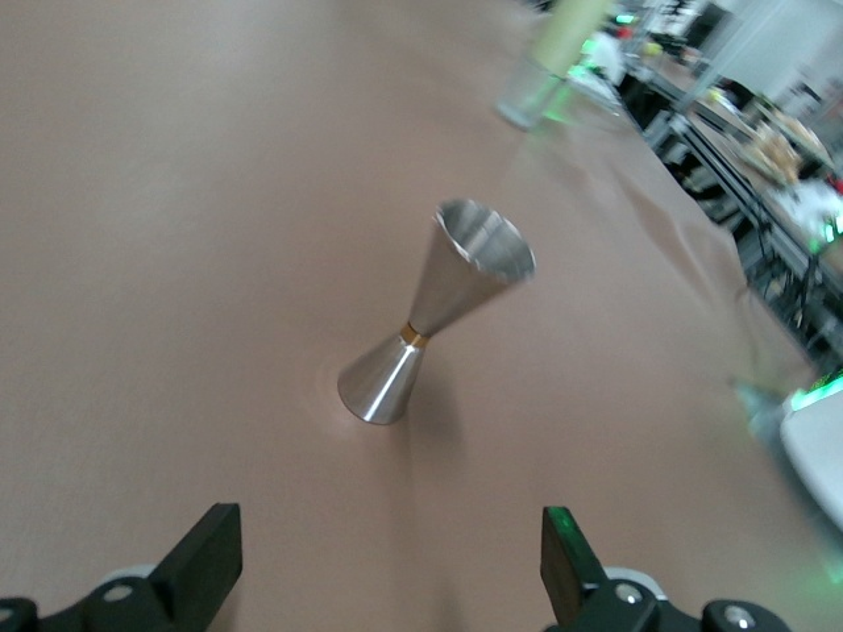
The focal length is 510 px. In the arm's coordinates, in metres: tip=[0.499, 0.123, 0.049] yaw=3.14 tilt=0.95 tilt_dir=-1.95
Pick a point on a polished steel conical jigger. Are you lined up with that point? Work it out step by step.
Polished steel conical jigger: pixel (478, 257)
Going straight down, the gripper lands at: (332, 573)
Offset right in the image ≈ 0.019 m
Offset up in the image ≈ 0.100 m
Image right, in the arm's axes = (cos(yaw), sin(yaw)) = (cos(3.14), sin(3.14)) = (-1.000, 0.002)
Image up, in the arm's axes = (-sin(yaw), cos(yaw)) = (-0.002, -1.000)
Move = offset right × image right + offset up × image up = 0.019 × (-1.000, 0.002) + 0.100 × (-0.002, -1.000) = (-0.019, -0.100) m
Target = tip + move = (0.499, 0.123) + (-0.019, -0.100) = (0.480, 0.023) m
Distance to move = √((-0.019)² + (-0.100)²) = 0.102 m
Lined up (within 0.02 m)? 0.102 ≥ 0.02, so no
